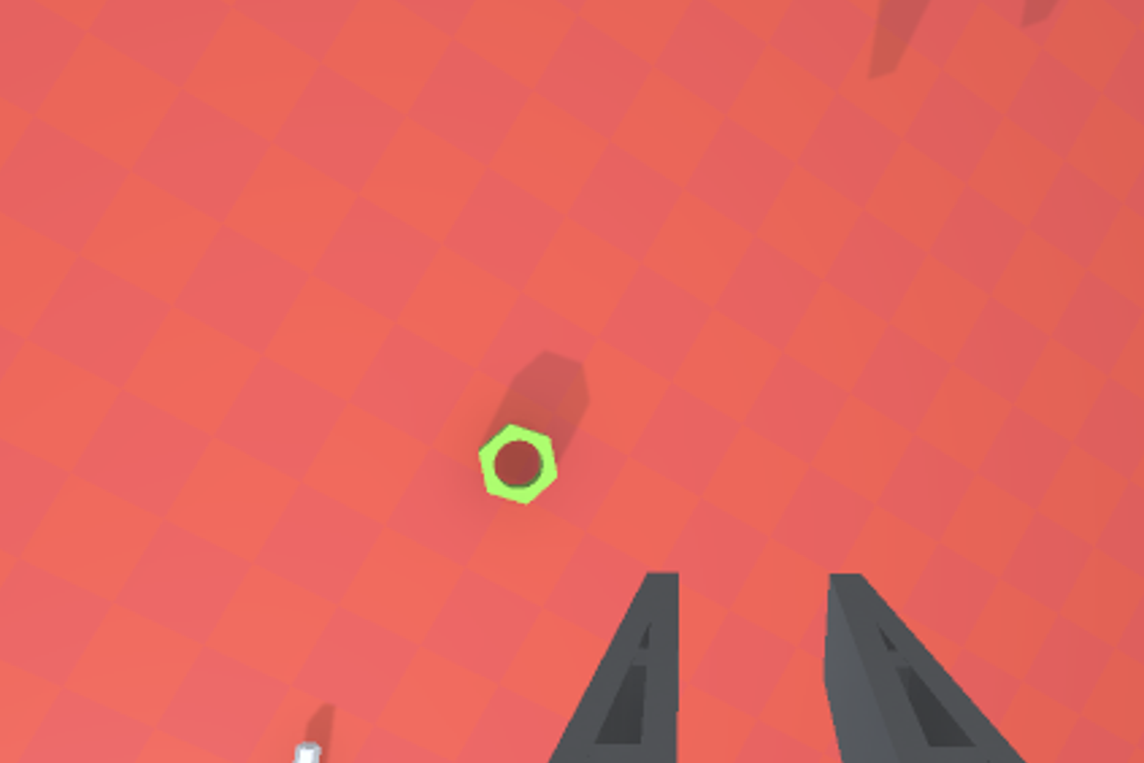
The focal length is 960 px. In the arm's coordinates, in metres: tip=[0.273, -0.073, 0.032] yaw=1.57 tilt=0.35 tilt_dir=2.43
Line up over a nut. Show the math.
Nut: pixel (536, 480)
Where the gripper would land: (668, 554)
Gap right in the image ≈ -0.026 m
Gap up in the image ≈ 0.016 m
Image right, in the arm's axes = (cos(yaw), sin(yaw)) = (cos(1.57), sin(1.57)) = (0.001, 1.000)
Image up, in the arm's axes = (-sin(yaw), cos(yaw)) = (-1.000, 0.001)
Move = gap right × image right + gap up × image up = -0.026 × (0.001, 1.000) + 0.016 × (-1.000, 0.001) = (-0.016, -0.026) m
New position = tip + move = (0.273, -0.073) + (-0.016, -0.026) = (0.257, -0.099) m
Length of the move = √((-0.016)² + (-0.026)²) = 0.031 m
Lined up to begin with (within 0.02 m)? 0.031 ≥ 0.02, so no
